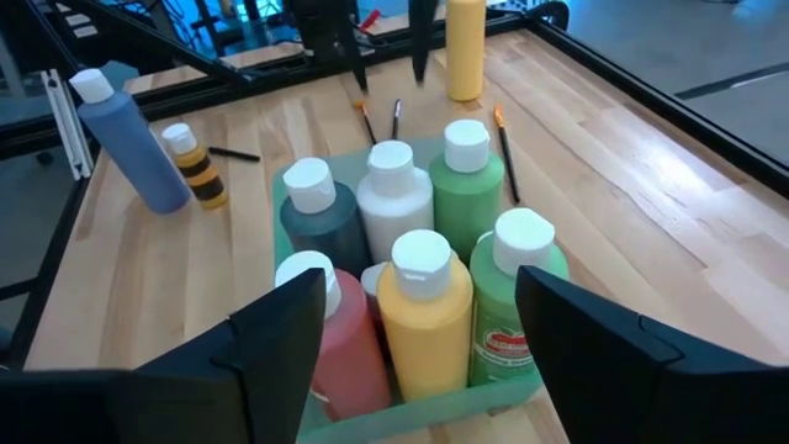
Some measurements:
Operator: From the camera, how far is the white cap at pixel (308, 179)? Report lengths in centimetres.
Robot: 23.1 centimetres
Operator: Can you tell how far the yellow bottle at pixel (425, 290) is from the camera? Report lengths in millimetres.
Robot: 185 millimetres
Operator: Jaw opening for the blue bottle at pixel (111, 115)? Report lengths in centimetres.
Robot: 4.5 centimetres
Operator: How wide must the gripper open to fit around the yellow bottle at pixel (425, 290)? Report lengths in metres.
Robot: 0.044 metres
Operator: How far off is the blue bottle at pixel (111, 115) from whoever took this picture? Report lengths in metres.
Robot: 0.380 metres
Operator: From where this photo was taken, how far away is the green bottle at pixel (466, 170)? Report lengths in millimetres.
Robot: 251 millimetres
